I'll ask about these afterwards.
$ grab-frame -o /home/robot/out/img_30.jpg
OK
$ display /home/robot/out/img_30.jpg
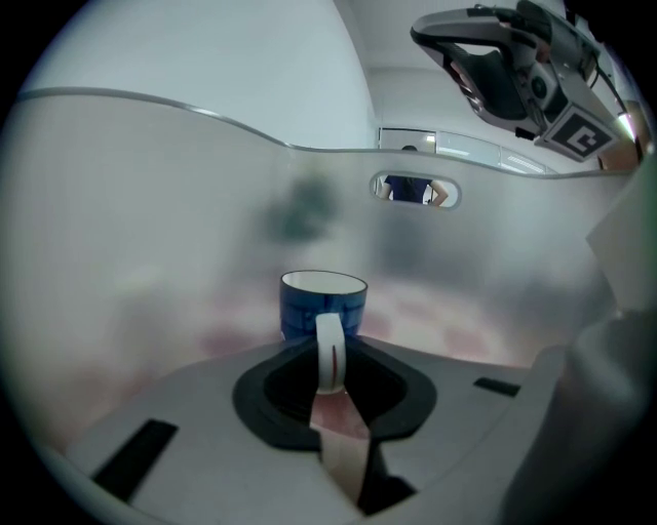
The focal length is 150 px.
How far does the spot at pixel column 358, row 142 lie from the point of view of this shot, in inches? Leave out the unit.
42.6

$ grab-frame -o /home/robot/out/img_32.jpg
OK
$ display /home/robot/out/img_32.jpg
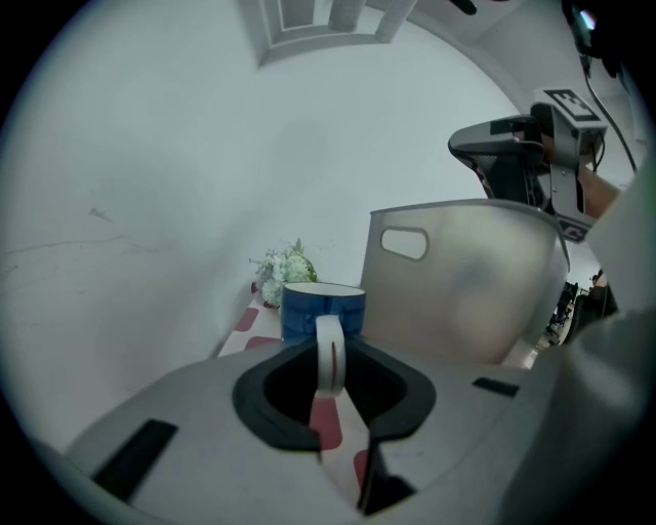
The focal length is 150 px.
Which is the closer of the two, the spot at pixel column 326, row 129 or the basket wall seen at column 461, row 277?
basket wall seen at column 461, row 277

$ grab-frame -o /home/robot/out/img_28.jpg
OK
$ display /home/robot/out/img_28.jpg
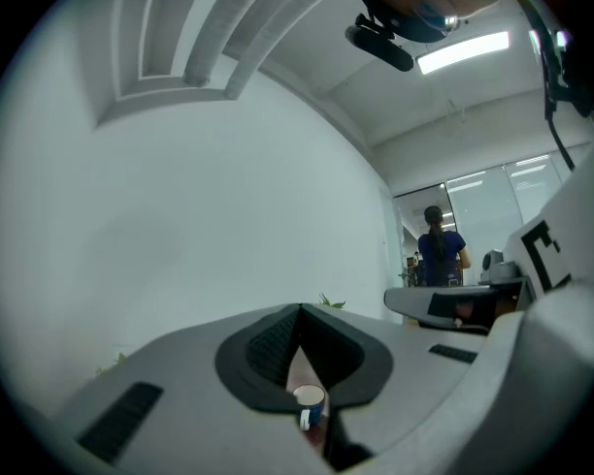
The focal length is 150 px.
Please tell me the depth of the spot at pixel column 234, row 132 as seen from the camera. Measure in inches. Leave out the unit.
20.9

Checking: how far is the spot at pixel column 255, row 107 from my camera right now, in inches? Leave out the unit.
24.3

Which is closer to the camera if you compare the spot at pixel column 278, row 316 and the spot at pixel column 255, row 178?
spot at pixel column 278, row 316

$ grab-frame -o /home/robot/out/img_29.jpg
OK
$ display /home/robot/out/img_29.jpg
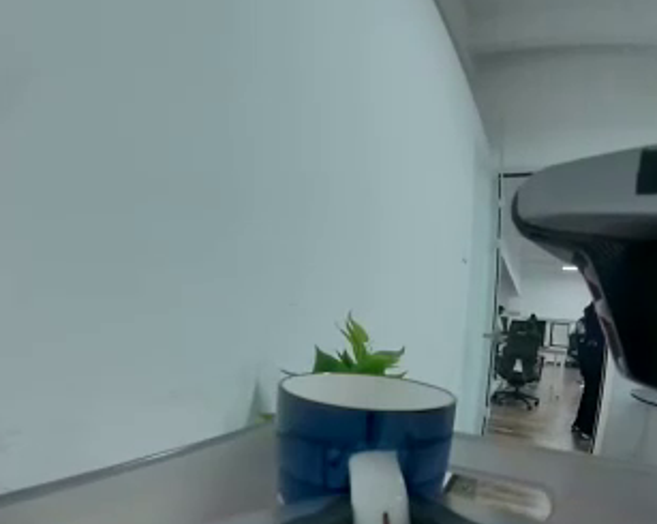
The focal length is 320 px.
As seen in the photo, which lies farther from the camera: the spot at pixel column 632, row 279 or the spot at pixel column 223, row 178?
spot at pixel column 223, row 178

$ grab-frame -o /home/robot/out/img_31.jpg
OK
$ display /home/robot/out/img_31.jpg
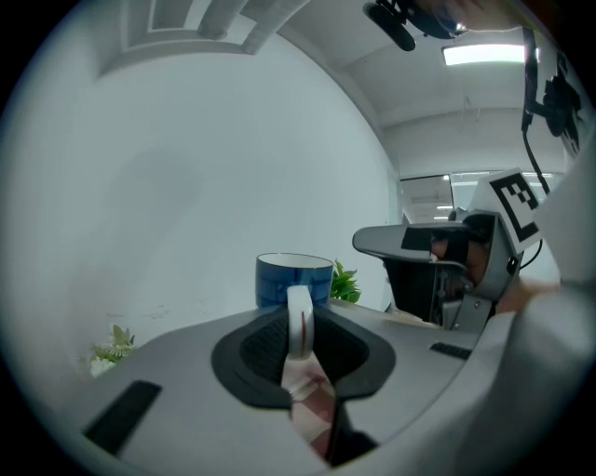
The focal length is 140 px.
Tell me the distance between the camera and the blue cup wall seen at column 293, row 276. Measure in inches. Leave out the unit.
4.0

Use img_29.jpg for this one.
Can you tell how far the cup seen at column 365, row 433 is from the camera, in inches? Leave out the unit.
3.5

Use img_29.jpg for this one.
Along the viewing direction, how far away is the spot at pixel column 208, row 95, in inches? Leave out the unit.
16.6

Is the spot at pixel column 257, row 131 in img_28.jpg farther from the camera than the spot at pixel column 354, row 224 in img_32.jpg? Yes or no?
Yes

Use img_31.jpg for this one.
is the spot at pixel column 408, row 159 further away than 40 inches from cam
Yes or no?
Yes

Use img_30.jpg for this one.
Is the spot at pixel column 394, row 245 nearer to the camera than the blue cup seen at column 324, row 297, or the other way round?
blue cup seen at column 324, row 297

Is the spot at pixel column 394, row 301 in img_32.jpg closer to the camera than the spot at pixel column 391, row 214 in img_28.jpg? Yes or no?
Yes

